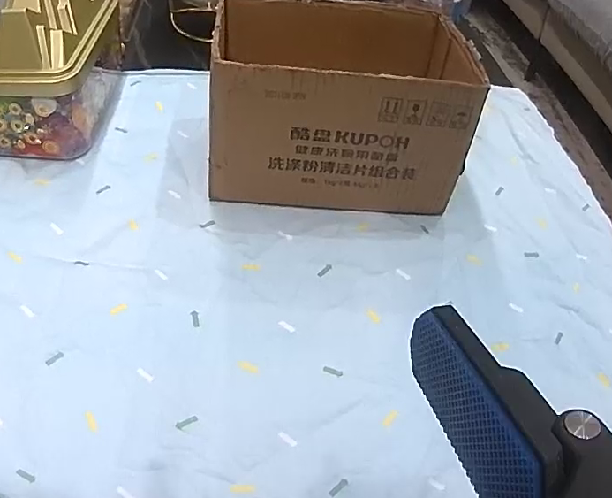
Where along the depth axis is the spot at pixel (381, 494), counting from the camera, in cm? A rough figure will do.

roughly 34cm

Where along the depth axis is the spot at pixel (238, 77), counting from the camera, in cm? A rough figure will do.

roughly 40cm

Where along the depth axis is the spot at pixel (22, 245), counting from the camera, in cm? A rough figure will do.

roughly 44cm

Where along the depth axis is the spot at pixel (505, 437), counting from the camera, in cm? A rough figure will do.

roughly 8cm

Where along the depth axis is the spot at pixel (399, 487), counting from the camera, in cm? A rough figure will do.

roughly 35cm

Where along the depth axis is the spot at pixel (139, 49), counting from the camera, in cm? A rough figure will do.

roughly 69cm

